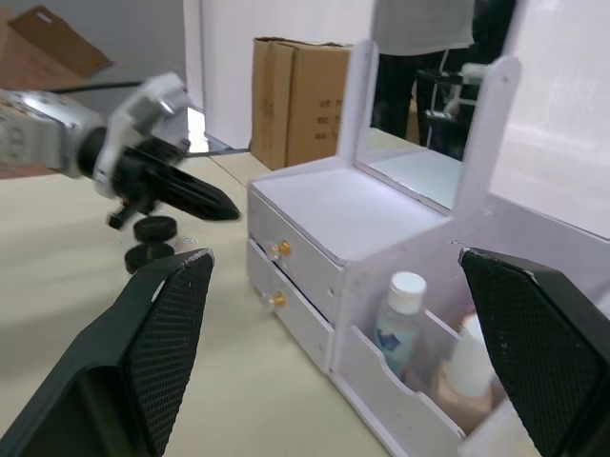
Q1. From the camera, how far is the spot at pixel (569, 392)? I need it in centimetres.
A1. 6.3

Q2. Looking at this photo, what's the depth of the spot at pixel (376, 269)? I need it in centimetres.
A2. 27.1

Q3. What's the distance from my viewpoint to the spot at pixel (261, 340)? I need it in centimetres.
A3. 34.2

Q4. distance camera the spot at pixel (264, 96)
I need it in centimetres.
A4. 68.6

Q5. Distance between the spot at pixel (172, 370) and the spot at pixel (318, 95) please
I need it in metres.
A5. 0.619

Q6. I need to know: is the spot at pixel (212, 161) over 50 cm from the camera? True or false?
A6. True

